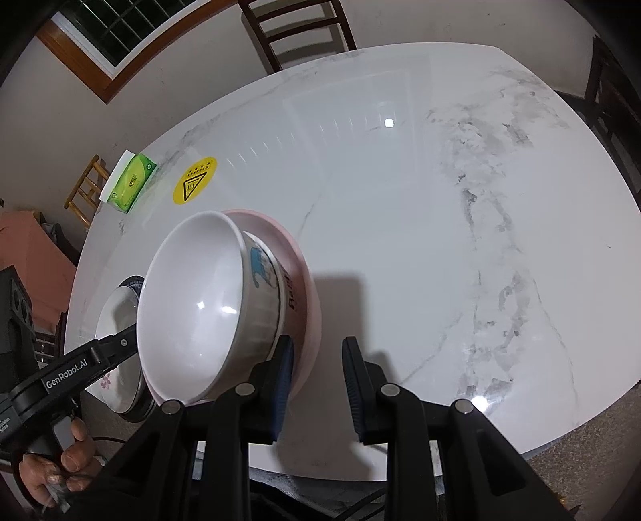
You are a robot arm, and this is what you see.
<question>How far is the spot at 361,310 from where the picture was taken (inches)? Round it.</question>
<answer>The spot at 361,310 sits about 8 in away.</answer>
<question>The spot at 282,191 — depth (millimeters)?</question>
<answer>About 263 mm.</answer>
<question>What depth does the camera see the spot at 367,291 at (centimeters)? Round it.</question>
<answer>The spot at 367,291 sits about 19 cm away.</answer>
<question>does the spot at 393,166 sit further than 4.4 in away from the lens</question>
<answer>Yes</answer>
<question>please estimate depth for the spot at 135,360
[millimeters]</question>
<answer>That's 248 mm.</answer>
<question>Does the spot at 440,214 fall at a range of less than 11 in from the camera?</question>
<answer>Yes</answer>
